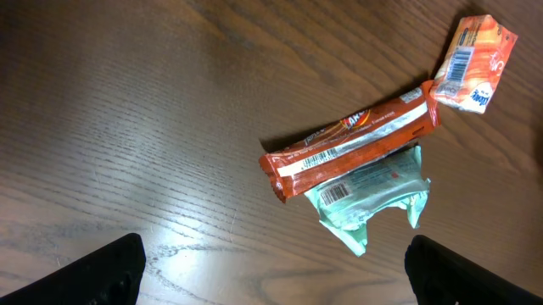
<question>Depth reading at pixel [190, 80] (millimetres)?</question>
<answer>About 218 millimeters.</answer>
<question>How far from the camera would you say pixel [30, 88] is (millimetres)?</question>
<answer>About 196 millimeters.</answer>
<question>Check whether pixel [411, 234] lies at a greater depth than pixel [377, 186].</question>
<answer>Yes.</answer>
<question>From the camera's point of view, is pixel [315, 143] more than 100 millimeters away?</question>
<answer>Yes.</answer>
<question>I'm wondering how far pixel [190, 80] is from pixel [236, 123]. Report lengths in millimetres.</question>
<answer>About 50 millimeters.</answer>
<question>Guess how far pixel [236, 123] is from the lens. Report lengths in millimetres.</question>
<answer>About 236 millimeters.</answer>
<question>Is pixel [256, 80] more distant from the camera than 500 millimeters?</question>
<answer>No.</answer>
